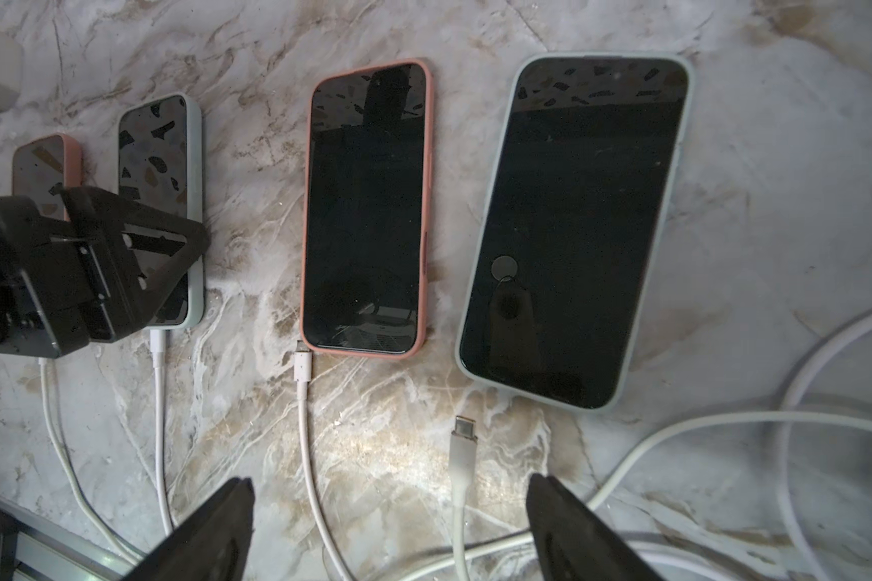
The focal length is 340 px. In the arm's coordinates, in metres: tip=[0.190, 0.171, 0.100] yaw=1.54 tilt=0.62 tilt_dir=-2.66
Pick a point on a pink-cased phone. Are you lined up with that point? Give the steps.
Pink-cased phone: at (429, 80)
Where the gripper would land if it went straight down: (452, 416)
Gap right in the image ~ -0.008 m
Gap up in the image ~ 0.163 m
Image right, in the arm's axes = (cos(yaw), sin(yaw)) = (cos(1.54), sin(1.54)) = (0.031, 1.000)
Image up, in the arm's axes = (-sin(yaw), cos(yaw)) = (-1.000, 0.031)
Move = gap right * image right + gap up * image up = -0.008 * (0.031, 1.000) + 0.163 * (-1.000, 0.031) = (-0.163, -0.003) m
Target = tip + move = (0.190, 0.171) + (-0.163, -0.003) = (0.027, 0.168) m
Distance to move = sqrt((-0.163)**2 + (-0.003)**2) = 0.163 m
Lined up (within 0.02 m)? 0.163 >= 0.02, so no
